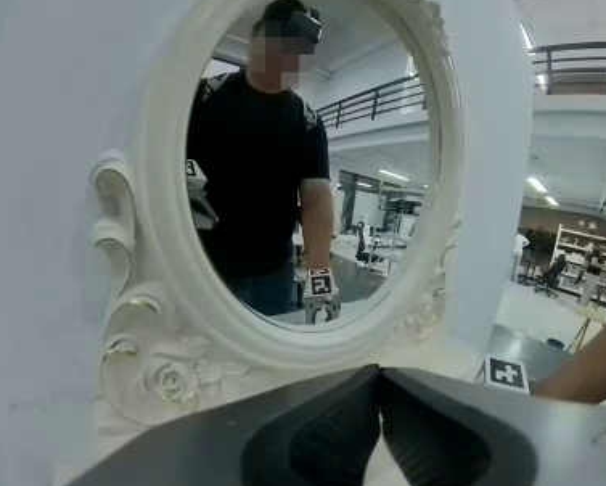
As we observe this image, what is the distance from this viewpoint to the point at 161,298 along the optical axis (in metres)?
0.252

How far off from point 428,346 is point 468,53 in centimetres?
74.0

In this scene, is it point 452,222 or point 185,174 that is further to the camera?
point 452,222

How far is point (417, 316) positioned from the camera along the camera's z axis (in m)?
0.482

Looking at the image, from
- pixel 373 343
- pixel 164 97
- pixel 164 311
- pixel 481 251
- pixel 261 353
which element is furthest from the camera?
pixel 481 251

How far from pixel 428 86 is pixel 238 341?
561 millimetres

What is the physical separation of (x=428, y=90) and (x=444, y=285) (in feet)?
1.479

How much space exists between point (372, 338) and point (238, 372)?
0.777 feet

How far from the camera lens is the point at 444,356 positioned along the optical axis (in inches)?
18.90

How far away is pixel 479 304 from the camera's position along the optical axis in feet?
2.374

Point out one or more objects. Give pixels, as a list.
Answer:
- oval mirror [298,176]

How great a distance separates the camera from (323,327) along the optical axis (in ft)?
1.367

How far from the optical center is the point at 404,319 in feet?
1.540

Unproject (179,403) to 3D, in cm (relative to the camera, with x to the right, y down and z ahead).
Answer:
(-16.8, 19.8, 27.7)

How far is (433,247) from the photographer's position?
1.526 feet

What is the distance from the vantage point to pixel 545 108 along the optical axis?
1.605 m

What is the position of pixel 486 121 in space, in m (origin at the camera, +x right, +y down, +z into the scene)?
(0.471, -0.341, 0.489)

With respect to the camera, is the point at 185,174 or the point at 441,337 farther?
the point at 441,337
